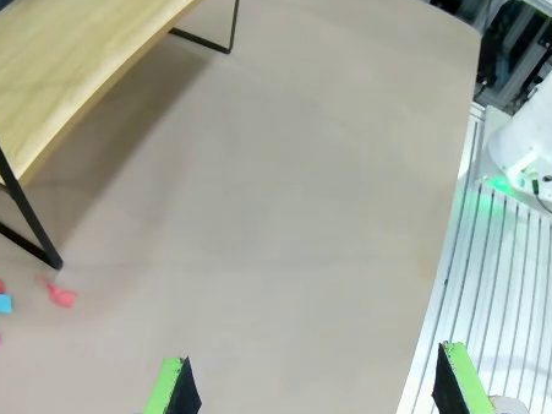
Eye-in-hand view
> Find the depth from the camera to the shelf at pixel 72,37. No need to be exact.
The shelf at pixel 72,37 sits about 40 centimeters away.
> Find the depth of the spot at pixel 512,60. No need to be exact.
The spot at pixel 512,60 sits about 212 centimeters away.
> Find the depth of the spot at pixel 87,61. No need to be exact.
The spot at pixel 87,61 sits about 38 centimeters away.
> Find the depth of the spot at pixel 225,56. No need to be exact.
The spot at pixel 225,56 sits about 65 centimeters away.
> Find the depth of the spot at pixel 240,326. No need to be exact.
The spot at pixel 240,326 sits about 45 centimeters away.
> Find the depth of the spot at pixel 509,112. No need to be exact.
The spot at pixel 509,112 sits about 217 centimeters away.
